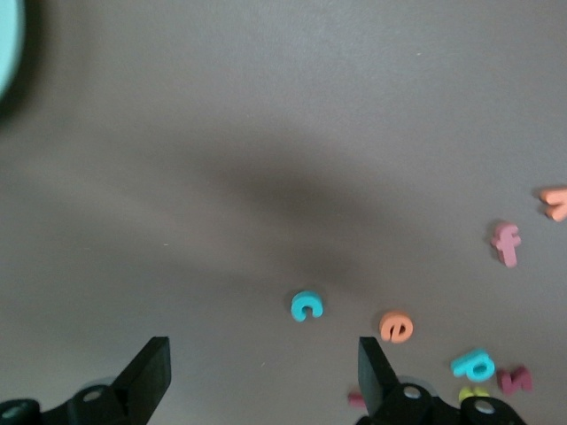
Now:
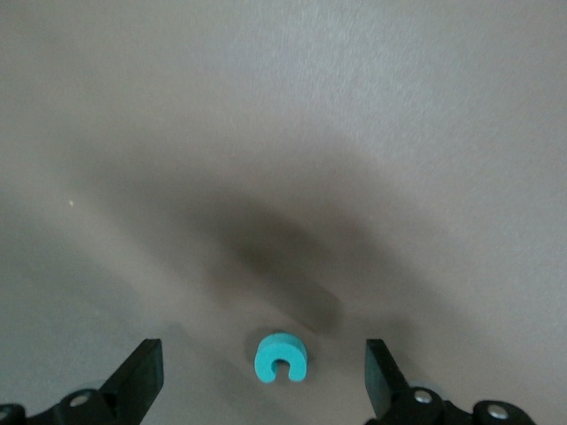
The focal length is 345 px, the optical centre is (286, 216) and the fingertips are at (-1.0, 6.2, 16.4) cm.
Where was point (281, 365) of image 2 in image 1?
[307, 309]
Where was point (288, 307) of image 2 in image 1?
[306, 267]
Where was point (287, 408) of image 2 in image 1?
[316, 333]
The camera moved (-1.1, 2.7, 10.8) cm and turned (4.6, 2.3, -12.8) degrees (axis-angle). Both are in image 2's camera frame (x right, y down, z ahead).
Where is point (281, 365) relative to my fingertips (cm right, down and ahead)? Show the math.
Match in image 1: (307, 309)
Lens distortion: small
With the camera's turn undone = (307, 309) rotated by (-4.6, -2.3, 12.8) degrees = (269, 340)
Shift in y = 340 - 365 = -25 px
Pixels from centre = 340 - 216 = 124 px
Depth = (focal length * move down - pixels from centre * move ahead) / shift = (345 * 2.7 - 124 * 10.8) / (-25) = (931.5 - 1339.2) / (-25) = -407.7 / (-25) = 16.3 cm
Right of the camera = (x - centre x) * depth / focal length = (281 - 286) * 16.3 / 345 = -0.2 cm
Down from the camera = (y - centre y) * depth / focal length = (365 - 216) * 16.3 / 345 = 7.0 cm
Offset = (right, down, depth) - fingertips = (-0.2, 7.0, 16.3) - (-1.0, 6.2, 16.4) = (0.8, 0.8, -0.1) cm
Between the fingers? yes
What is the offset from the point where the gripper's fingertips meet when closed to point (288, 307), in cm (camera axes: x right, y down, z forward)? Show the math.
Match in image 1: (306, 267)
Lens distortion: small, but there's too little parallax to triangulate reliably
Depth by eye: about 15.9 cm
Right of the camera = (x - centre x) * depth / focal length = (288 - 286) * 15.9 / 345 = 0.1 cm
Down from the camera = (y - centre y) * depth / focal length = (307 - 216) * 15.9 / 345 = 4.2 cm
Offset = (right, down, depth) - fingertips = (0.1, 4.2, 15.9) - (-1.0, 6.2, 16.4) = (1.1, -2.0, -0.5) cm
Between the fingers? no
